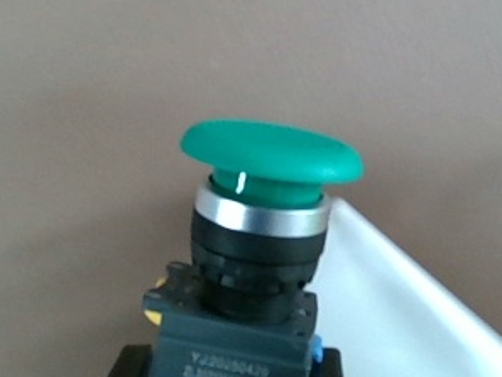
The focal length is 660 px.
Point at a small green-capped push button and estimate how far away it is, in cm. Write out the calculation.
Position in the image: (269, 164)
Edges: (184, 153), (357, 177)
Span in the image = √((357 − 184)² + (177 − 153)²) = 175 px
Real span ≈ 3.7 cm
Depth = focal length × real span ÷ span in the image = 660 × 3.7 ÷ 175 = 14.0 cm
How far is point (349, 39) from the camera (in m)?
0.307
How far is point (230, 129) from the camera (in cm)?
14.1
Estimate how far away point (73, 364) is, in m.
0.353
